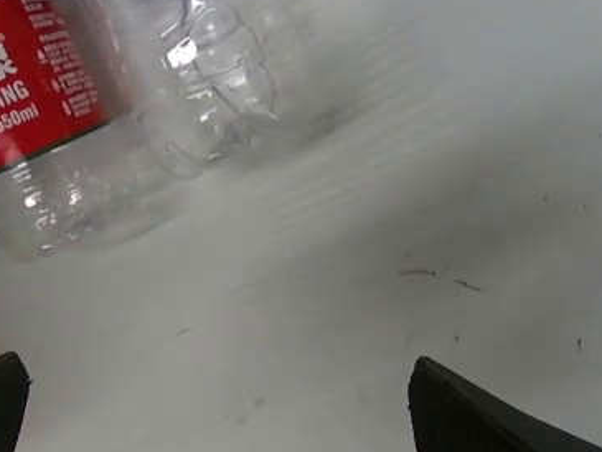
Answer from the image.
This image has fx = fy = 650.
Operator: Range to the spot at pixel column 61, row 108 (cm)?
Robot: Approximately 23.2 cm.
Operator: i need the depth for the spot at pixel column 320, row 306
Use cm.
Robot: Looks like 29.5 cm.
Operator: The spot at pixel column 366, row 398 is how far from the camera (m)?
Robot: 0.308 m.
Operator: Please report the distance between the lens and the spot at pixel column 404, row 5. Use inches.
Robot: Looks like 10.0 in.
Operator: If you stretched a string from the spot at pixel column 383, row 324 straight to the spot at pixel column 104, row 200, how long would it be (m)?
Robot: roughly 0.134 m
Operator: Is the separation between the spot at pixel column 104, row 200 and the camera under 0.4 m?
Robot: yes
